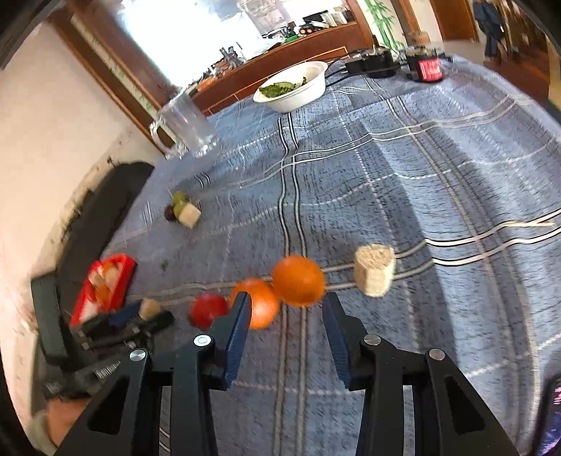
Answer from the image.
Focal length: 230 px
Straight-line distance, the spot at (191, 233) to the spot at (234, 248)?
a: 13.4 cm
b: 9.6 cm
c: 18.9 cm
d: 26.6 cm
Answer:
b
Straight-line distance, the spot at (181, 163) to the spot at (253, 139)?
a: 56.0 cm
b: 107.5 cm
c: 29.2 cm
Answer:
c
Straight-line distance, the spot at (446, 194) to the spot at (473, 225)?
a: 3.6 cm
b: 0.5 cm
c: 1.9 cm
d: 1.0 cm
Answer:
a
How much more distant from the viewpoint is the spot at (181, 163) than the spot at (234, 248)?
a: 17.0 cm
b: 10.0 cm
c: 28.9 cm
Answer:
c
